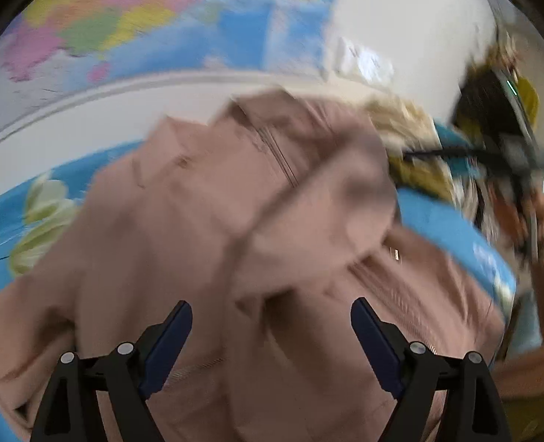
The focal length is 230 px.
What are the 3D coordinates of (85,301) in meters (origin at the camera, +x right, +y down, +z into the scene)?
(-0.149, 0.059, 0.128)

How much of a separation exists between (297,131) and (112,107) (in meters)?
0.28

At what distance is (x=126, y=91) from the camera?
247 millimetres

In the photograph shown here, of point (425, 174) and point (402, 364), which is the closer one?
point (402, 364)

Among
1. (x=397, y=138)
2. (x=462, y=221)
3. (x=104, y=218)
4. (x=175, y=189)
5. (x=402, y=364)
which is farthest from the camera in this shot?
(x=462, y=221)

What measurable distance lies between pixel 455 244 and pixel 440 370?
0.39m

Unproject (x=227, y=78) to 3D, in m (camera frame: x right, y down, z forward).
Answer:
(-0.071, -0.239, 0.321)

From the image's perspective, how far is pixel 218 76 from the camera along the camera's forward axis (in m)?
0.31

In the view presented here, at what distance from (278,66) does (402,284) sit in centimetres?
39.5

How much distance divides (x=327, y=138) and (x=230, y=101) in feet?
0.59

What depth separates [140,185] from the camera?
0.771ft

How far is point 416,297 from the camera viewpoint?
0.632ft

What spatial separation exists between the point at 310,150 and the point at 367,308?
25.6 cm

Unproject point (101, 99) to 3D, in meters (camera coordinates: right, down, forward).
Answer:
(-0.245, -0.185, 0.229)

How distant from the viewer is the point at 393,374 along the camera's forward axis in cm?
6.0

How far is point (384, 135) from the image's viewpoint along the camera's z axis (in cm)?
34.4

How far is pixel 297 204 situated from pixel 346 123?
175mm

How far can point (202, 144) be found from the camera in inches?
12.34

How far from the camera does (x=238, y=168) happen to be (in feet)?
0.93

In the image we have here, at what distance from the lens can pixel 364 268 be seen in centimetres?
22.5

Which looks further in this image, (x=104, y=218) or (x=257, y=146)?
(x=257, y=146)

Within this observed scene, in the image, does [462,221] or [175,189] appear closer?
[175,189]

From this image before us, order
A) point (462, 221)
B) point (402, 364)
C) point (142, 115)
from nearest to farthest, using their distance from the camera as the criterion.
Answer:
point (402, 364), point (142, 115), point (462, 221)
